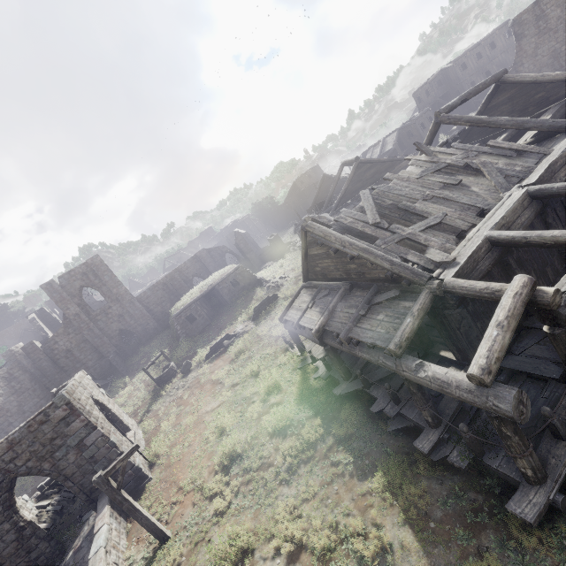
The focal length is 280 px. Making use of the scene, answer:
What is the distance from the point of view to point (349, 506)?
7.50 m

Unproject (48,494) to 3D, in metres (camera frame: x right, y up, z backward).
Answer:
(-12.94, -11.68, -15.60)

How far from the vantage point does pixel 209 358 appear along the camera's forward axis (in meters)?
22.2

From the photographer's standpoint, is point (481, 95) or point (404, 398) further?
point (481, 95)

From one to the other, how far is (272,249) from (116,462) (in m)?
33.6

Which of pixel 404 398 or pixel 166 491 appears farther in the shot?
pixel 166 491

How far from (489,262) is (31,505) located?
78.5 ft

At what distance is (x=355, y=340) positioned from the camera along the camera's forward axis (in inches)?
371

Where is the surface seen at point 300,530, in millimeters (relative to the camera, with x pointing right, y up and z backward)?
(465, -6667, -7633)

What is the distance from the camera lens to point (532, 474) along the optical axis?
18.6 ft

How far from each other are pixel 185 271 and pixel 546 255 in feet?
109

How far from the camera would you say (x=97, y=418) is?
13477 millimetres

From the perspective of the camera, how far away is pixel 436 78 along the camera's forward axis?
41.1 m

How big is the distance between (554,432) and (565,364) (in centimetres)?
146

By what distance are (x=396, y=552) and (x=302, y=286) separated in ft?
37.7

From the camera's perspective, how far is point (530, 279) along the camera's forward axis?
596 cm

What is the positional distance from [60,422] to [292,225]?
6944 centimetres

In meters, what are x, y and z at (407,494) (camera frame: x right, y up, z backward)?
(3.08, -5.25, -7.02)

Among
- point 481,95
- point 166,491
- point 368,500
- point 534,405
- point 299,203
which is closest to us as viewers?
point 534,405

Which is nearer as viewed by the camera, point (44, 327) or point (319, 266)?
point (319, 266)

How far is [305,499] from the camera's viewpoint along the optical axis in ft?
28.3

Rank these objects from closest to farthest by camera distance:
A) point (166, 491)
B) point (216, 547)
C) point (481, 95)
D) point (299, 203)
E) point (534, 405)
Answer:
1. point (534, 405)
2. point (216, 547)
3. point (166, 491)
4. point (481, 95)
5. point (299, 203)

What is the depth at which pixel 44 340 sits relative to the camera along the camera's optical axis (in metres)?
31.9
